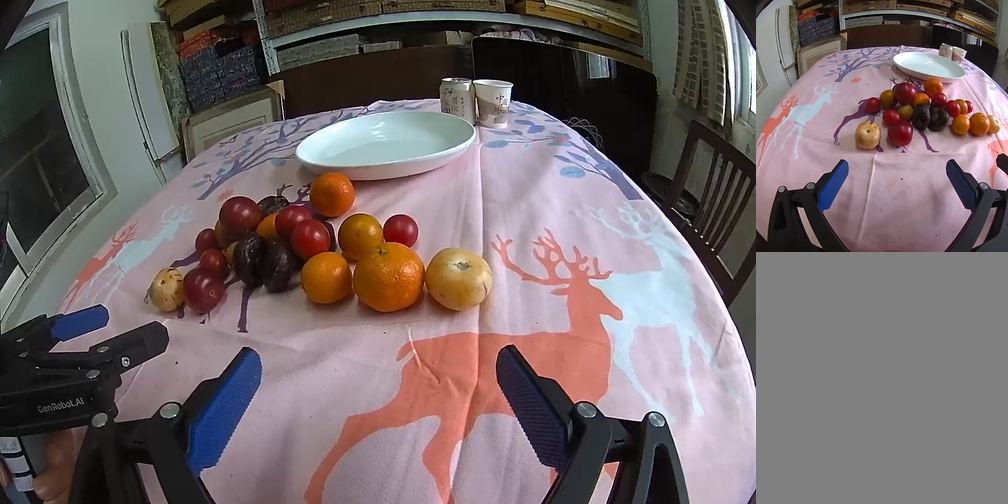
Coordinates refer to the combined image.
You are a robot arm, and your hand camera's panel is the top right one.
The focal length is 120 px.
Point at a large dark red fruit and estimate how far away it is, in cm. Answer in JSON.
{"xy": [900, 132], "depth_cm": 16.6}
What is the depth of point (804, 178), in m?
0.131
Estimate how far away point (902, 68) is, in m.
0.305
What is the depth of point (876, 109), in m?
0.222
